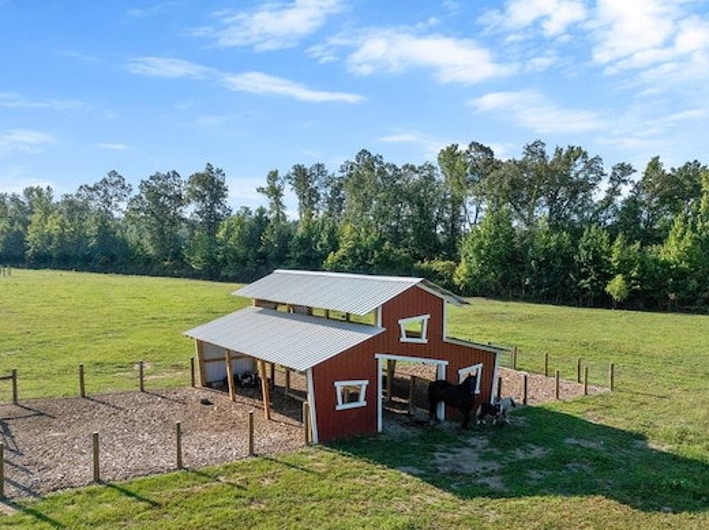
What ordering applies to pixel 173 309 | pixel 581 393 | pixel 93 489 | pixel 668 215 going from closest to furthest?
pixel 93 489, pixel 581 393, pixel 173 309, pixel 668 215

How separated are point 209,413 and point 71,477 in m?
5.62

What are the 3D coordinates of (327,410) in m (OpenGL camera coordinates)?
(-0.73, -4.00, -15.23)

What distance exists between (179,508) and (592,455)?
10.3 meters

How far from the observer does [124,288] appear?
56.6 metres

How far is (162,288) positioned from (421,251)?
32.9 meters

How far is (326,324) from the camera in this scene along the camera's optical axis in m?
18.3

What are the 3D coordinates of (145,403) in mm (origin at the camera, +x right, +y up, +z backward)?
(-6955, -4628, -18470)

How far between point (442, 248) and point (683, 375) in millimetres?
49852

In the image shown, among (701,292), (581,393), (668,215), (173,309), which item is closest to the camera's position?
(581,393)

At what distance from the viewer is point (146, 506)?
10.9 metres

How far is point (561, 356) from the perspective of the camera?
2871 cm

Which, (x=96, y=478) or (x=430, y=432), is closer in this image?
(x=96, y=478)

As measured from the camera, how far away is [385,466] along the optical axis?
13358mm

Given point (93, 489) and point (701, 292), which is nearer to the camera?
point (93, 489)

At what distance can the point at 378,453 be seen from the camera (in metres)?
14.3

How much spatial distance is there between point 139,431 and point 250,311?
7241 millimetres

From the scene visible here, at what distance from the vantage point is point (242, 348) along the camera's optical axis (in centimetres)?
1788

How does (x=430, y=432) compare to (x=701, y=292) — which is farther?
(x=701, y=292)

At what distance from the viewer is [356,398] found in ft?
55.8

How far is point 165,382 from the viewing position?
70.5 feet

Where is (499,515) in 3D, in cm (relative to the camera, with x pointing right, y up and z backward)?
(287, -497, -1093)

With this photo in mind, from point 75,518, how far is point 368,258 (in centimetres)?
5907
